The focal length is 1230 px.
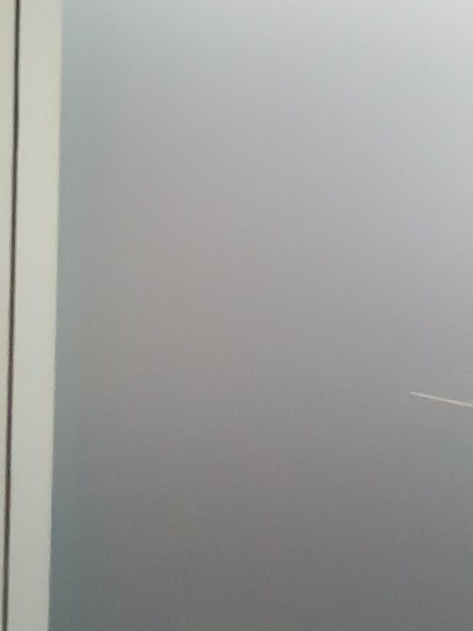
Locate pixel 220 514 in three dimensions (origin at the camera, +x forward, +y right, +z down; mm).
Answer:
(776, -10, 120)

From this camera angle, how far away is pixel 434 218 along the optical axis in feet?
2.22

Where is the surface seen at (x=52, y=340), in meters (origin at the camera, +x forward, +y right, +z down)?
(0.82, -0.12, 0.02)

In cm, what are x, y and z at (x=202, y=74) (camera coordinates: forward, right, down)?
(74, -2, -15)

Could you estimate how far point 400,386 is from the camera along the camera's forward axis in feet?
2.31

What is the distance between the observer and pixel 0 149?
0.74 meters

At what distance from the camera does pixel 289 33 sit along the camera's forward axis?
0.70 m

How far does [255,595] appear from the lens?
77 centimetres

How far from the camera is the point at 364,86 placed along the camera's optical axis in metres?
0.68

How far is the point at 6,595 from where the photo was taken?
0.82 meters

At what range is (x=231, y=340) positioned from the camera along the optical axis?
2.47 feet

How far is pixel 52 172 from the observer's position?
80 centimetres
